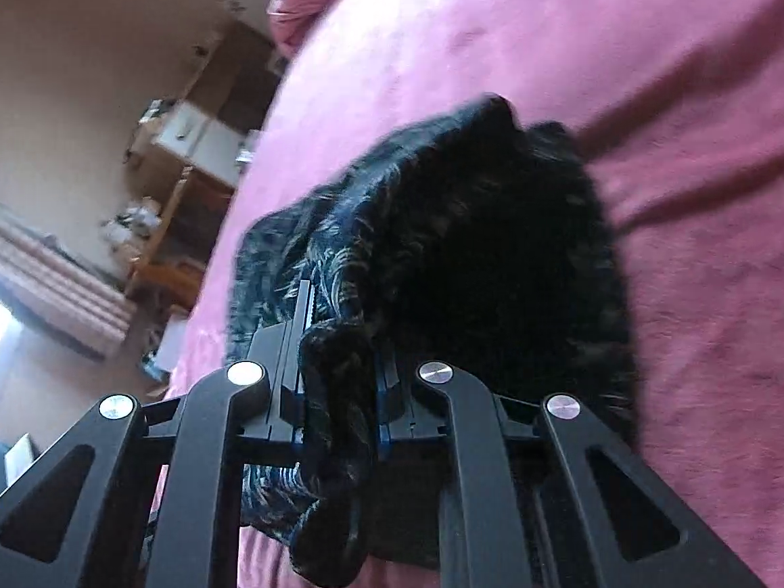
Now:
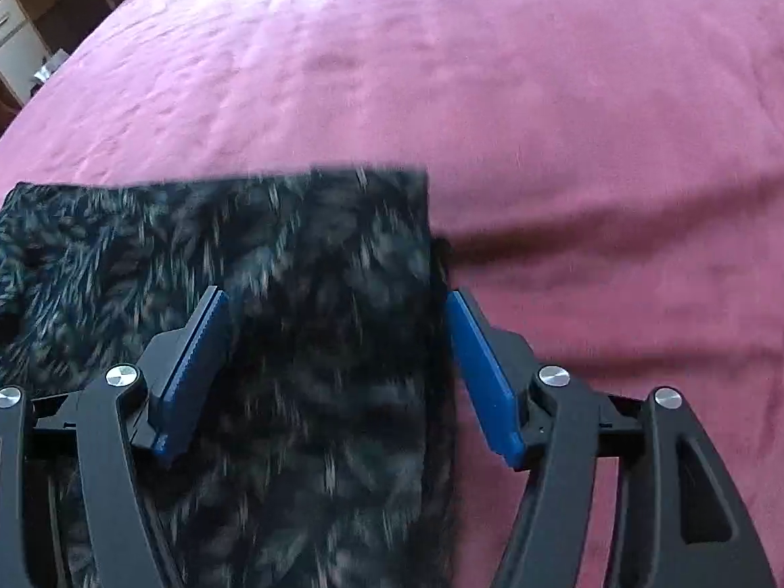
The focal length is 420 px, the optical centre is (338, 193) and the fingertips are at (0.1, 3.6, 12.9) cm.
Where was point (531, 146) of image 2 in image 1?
[626, 28]
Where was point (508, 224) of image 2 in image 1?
[624, 100]
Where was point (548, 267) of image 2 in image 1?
[670, 121]
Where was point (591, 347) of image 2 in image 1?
[719, 178]
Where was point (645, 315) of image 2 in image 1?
[761, 131]
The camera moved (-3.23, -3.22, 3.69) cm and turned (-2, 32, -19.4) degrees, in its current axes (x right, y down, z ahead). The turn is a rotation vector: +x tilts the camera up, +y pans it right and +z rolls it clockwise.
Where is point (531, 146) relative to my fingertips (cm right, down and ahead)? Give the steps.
Match in image 1: (626, 28)
Lens distortion: too large to triangulate
Estimated depth ≈ 18.7 cm
Right of the camera ≈ 9.3 cm
Down from the camera ≈ -2.3 cm
From the fingertips = (right, down, depth) − fingertips = (9.3, -2.3, 18.7) − (0.1, 3.6, 12.9) = (9.2, -5.9, 5.8) cm
Between the fingers? no
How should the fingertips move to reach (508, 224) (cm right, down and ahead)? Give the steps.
Match in image 1: (624, 100)
Lens distortion: too large to triangulate
Estimated depth ≈ 16.5 cm
Right of the camera ≈ 7.1 cm
Down from the camera ≈ 1.3 cm
From the fingertips = (right, down, depth) − fingertips = (7.1, 1.3, 16.5) − (0.1, 3.6, 12.9) = (7.0, -2.3, 3.6) cm
Between the fingers? no
